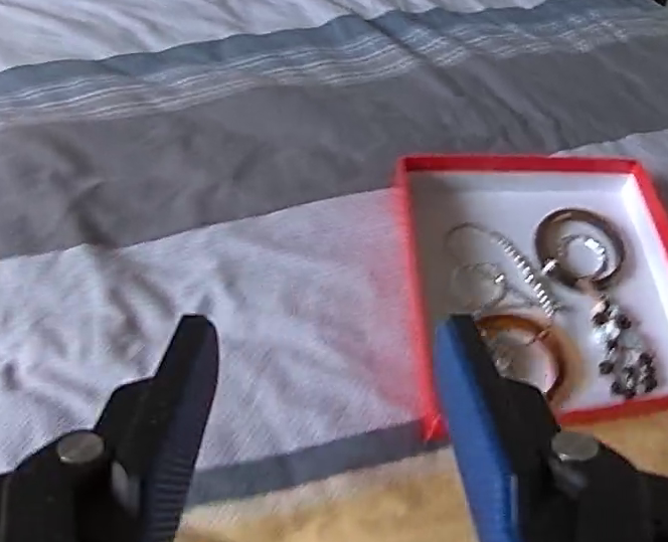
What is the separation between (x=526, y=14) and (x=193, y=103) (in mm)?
424

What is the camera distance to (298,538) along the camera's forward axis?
1.066ft

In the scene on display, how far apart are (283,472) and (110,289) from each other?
0.576ft

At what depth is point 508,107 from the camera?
0.549 m

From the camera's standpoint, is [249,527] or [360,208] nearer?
[249,527]

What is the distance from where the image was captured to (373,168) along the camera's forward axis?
1.622 feet

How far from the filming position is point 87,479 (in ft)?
0.246

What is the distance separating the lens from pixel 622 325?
1.352 feet

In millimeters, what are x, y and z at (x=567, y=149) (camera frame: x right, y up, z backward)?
(207, 102, -512)

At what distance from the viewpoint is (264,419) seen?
14.48 inches

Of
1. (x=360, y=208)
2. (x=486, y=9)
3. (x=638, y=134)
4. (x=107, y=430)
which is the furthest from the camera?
(x=486, y=9)

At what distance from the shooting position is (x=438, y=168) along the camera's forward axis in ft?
1.496

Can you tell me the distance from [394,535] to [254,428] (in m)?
0.105

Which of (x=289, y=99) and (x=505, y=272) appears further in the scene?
(x=289, y=99)

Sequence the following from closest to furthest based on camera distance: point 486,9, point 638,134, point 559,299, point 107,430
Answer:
point 107,430 < point 559,299 < point 638,134 < point 486,9

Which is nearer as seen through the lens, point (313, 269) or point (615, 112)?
point (313, 269)

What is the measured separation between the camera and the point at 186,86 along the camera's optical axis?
1.824 ft

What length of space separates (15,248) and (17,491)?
16.13 inches

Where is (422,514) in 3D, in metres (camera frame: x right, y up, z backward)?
(0.050, -0.142, -0.336)

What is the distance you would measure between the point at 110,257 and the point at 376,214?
200mm

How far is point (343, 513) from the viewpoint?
335 millimetres

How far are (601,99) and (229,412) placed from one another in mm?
465

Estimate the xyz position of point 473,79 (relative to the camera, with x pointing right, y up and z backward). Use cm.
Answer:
(13.7, 18.4, -57.3)
